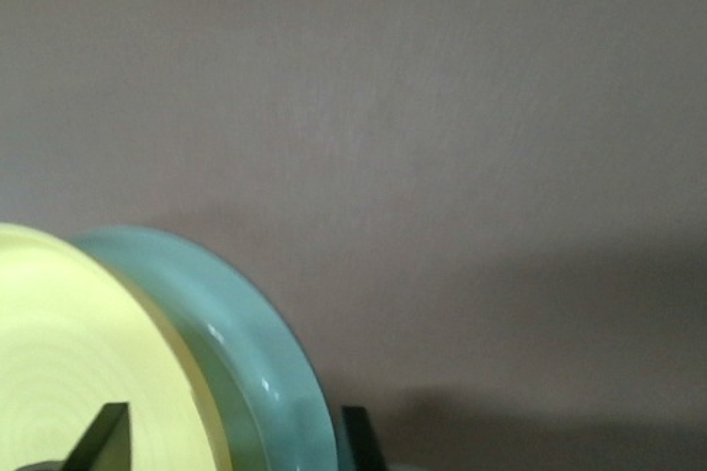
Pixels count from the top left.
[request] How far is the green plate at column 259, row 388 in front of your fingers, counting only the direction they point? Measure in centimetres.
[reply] approximately 3.9 centimeters
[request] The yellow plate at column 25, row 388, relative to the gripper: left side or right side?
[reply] left
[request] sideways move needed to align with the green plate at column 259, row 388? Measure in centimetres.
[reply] 0.5 centimeters right
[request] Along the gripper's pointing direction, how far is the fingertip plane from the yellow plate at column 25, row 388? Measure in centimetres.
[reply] approximately 7.3 centimeters
